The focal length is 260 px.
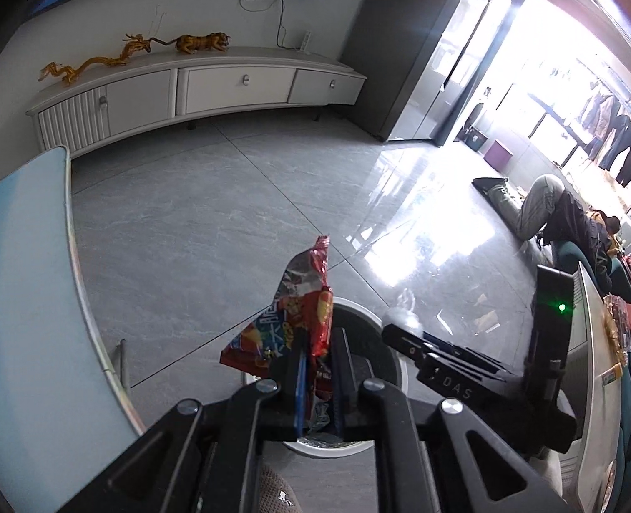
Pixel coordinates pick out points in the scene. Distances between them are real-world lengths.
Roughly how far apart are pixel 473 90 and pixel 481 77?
17.1 centimetres

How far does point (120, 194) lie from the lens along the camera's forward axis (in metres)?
0.705

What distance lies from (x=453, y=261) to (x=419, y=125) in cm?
120.9

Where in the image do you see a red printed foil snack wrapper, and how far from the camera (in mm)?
[298, 317], 121 mm

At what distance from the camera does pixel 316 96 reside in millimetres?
1279

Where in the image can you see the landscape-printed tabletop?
(33,288)

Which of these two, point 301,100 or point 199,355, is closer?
point 199,355

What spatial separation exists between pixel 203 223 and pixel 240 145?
0.514 metres

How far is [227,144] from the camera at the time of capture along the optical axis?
1.045 metres

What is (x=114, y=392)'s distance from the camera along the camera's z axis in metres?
0.091

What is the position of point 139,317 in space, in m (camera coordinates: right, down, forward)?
(-0.435, 0.145, 0.512)

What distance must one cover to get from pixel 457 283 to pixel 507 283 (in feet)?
1.605

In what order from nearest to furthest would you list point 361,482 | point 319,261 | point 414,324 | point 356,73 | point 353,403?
point 353,403 < point 319,261 < point 414,324 < point 361,482 < point 356,73

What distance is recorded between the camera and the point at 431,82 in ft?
4.154

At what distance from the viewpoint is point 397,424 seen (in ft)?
0.181

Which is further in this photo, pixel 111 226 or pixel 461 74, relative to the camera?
pixel 461 74

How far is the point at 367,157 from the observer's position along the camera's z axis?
136.1 centimetres

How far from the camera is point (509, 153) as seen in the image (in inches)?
96.20

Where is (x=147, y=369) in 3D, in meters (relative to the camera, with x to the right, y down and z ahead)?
(-0.383, 0.250, 0.448)
